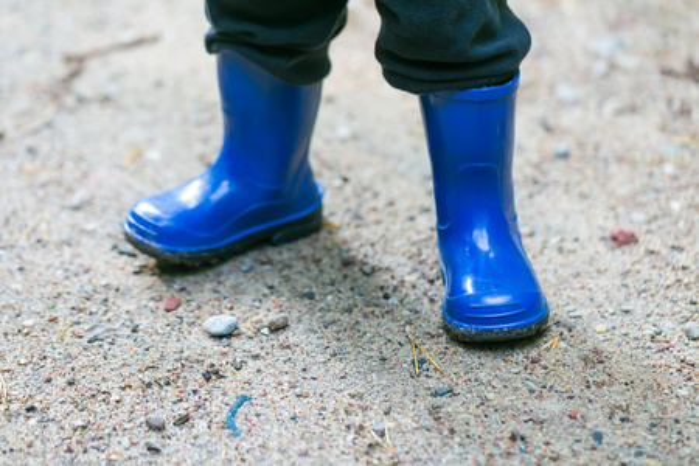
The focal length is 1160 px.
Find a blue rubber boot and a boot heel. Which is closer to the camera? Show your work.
Blue rubber boot: pixel (480, 216), depth: about 84.4 cm
Boot heel: pixel (299, 229), depth: about 98.0 cm
Comparison: 84.4 < 98.0
Closer to the camera: blue rubber boot
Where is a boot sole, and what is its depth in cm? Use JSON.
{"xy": [233, 246], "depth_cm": 94.9}
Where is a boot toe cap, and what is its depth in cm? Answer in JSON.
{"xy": [496, 316], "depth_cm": 81.5}
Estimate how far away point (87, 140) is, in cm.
116.6
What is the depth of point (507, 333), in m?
0.818
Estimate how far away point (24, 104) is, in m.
1.230
